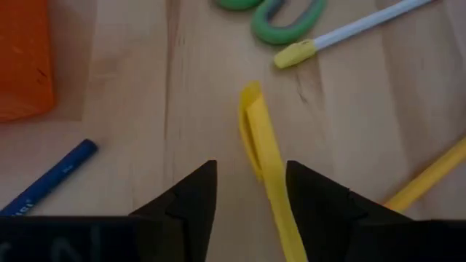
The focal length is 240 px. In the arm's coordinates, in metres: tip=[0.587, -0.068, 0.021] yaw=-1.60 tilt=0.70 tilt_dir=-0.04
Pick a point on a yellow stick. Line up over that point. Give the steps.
Yellow stick: at (429, 177)
Going straight down, the gripper lands at: (253, 179)
Offset right in the picture ≈ 0.094 m
Offset up in the picture ≈ 0.000 m
Picture right, in the arm's axes = (cos(yaw), sin(yaw)) = (cos(-1.60), sin(-1.60)) = (-0.029, -1.000)
Picture up, in the arm's axes = (-sin(yaw), cos(yaw)) = (1.000, -0.029)
Move = offset right * picture right + offset up * picture up = 0.094 * (-0.029, -1.000) + 0.000 * (1.000, -0.029) = (-0.003, -0.094) m
Goal = tip + move = (0.587, -0.068) + (-0.003, -0.094) = (0.584, -0.162) m
Length of the move = sqrt((-0.003)^2 + (-0.094)^2) = 0.094 m
Lined up already (within 0.02 m)? 0.094 >= 0.02, so no
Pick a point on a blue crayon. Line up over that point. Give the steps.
Blue crayon: at (39, 189)
Going straight down, the gripper lands at: (253, 179)
Offset right in the picture ≈ -0.107 m
Offset up in the picture ≈ -0.006 m
Picture right, in the arm's axes = (cos(yaw), sin(yaw)) = (cos(-1.60), sin(-1.60)) = (-0.029, -1.000)
Picture up, in the arm's axes = (-sin(yaw), cos(yaw)) = (1.000, -0.029)
Move = offset right * picture right + offset up * picture up = -0.107 * (-0.029, -1.000) + (-0.006) * (1.000, -0.029) = (-0.003, 0.107) m
Goal = tip + move = (0.587, -0.068) + (-0.003, 0.107) = (0.584, 0.039) m
Length of the move = sqrt((-0.003)^2 + 0.107^2) = 0.107 m
Lined up already (within 0.02 m)? 0.107 >= 0.02, so no
